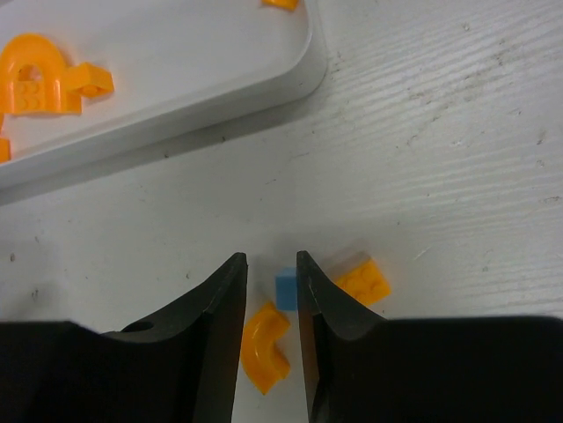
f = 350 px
Input: If air were blown at the white tray seen at (192, 63) from the photo's middle outward, which way would the white tray seen at (192, 63) be pushed, right or left?
Output: left
Input: If this image loads line by line from the bottom up, which of the small light blue lego seen at (286, 279) or the curved orange lego seen at (265, 365) appears on screen first?
Output: the curved orange lego
Input: In a list sorted by increasing x-coordinate, would an object exactly at the image centre come after or before the white tray seen at (192, 63)?
Output: after
